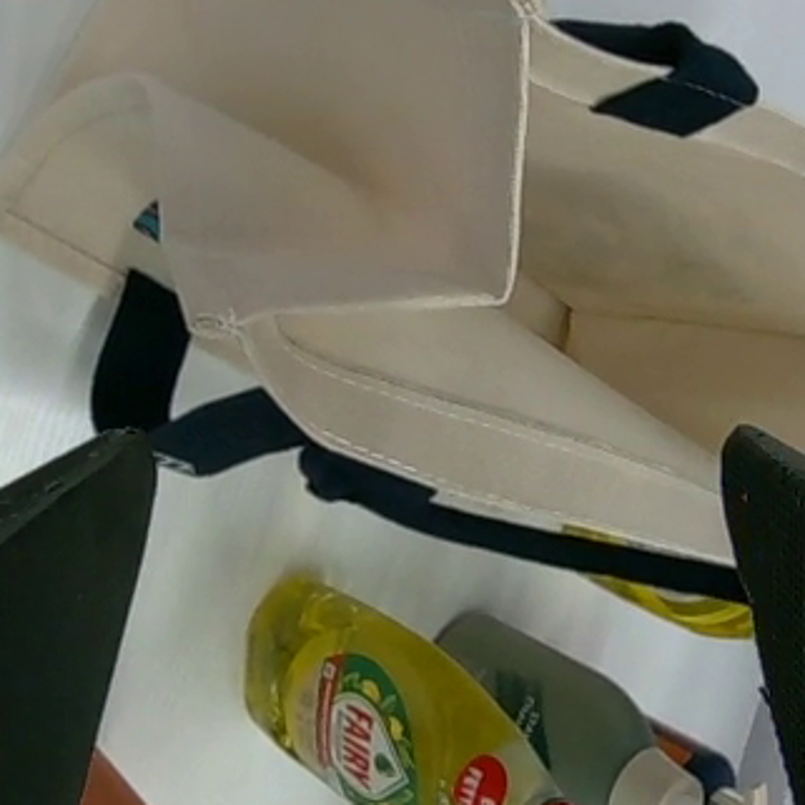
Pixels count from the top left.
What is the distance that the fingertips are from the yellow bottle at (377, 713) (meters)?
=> approx. 0.312 metres
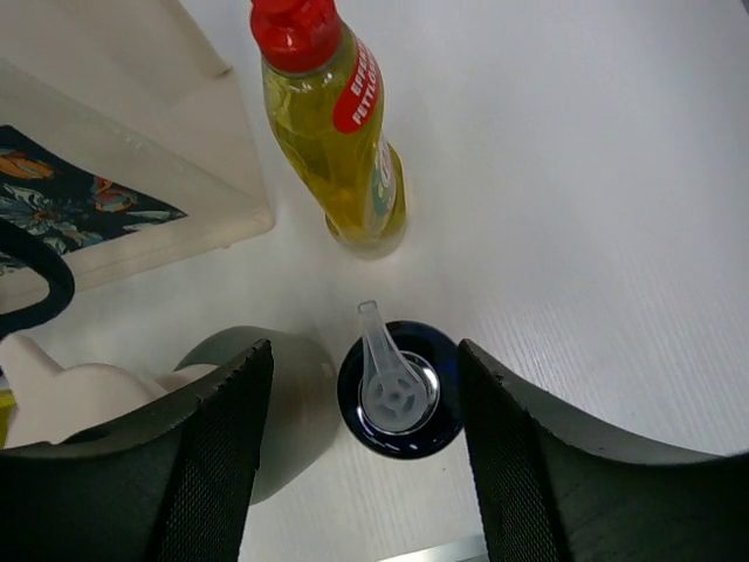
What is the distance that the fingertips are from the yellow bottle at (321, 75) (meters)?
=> approx. 0.096 metres
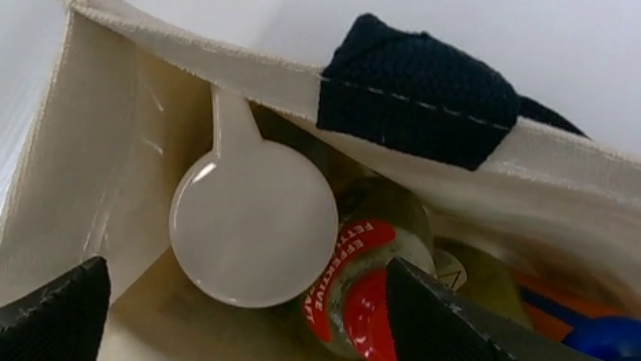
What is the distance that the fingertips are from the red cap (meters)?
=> approx. 0.045 metres
